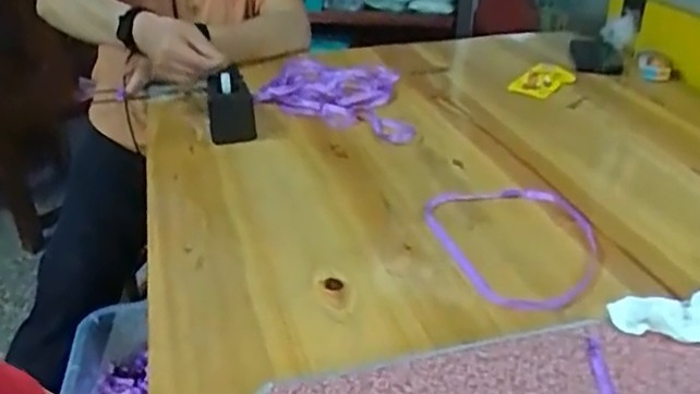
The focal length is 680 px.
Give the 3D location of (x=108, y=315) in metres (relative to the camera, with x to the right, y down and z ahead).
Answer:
(-0.481, 0.236, 1.349)

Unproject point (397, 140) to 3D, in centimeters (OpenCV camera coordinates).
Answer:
(6.5, -7.7, 93.3)

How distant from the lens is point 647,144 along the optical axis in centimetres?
90.6

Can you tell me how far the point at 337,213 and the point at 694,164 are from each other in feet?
1.494

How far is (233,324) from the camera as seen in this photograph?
1.982 feet

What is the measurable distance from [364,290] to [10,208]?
1.635 metres

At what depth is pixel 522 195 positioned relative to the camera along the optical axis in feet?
2.565

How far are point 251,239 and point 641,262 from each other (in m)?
0.403

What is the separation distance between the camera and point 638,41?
111.3 cm

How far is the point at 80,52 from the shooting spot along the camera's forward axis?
6.469 ft

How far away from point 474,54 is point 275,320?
79.1 cm

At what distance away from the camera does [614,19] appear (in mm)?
1142

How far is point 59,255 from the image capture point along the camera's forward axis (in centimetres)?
139.2

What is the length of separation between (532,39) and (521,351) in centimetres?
97.3

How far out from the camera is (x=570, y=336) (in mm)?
531

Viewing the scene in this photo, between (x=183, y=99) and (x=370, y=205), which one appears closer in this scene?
(x=370, y=205)

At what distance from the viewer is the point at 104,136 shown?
1.367 meters

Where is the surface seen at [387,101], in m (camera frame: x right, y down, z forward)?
(0.061, -0.154, 1.095)

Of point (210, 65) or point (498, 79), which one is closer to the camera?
point (210, 65)

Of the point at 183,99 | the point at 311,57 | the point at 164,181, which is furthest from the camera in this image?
the point at 311,57

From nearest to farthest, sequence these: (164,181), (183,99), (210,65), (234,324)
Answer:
1. (234,324)
2. (164,181)
3. (210,65)
4. (183,99)

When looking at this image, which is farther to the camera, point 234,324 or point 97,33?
point 97,33

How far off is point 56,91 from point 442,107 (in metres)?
1.347
